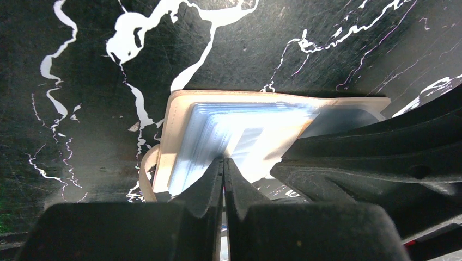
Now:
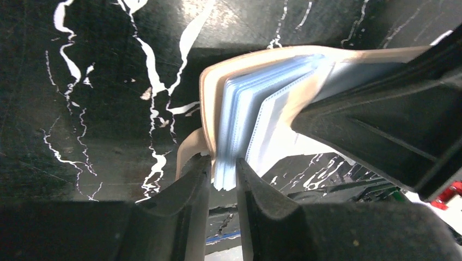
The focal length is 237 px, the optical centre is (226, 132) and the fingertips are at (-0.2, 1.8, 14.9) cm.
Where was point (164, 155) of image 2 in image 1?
[149, 172]
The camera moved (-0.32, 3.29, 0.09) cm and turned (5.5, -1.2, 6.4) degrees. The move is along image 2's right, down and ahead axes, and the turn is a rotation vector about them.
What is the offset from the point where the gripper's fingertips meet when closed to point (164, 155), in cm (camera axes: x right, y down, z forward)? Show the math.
Same point in image 1: (149, 172)
Lens distortion: small
With the camera's turn undone = (149, 172) rotated by (-5.5, 1.2, -6.4) degrees = (159, 204)
Parallax in y = 204 − 155 = 49 px
Pixels from centre = 204 − 132 = 72 px
Depth = (focal length × move down − pixels from centre × move ahead) ÷ parallax = (237 × 3.29 − 72 × 0.09) ÷ 49 = (779.73 − 6.48) ÷ 49 = 773.25 ÷ 49 = 15.8 cm
Right of the camera = (x − centre x) × depth ÷ focal length = (164 − 226) × 15.8 ÷ 237 = -4.1 cm
Down from the camera = (y − centre y) × depth ÷ focal length = (155 − 132) × 15.8 ÷ 237 = 1.5 cm
Offset = (right, down, depth) − fingertips = (-4.1, 1.5, 15.8) − (-0.2, 1.8, 14.9) = (-3.9, -0.3, 0.9) cm
Would the fingertips close on that exact spot? maybe
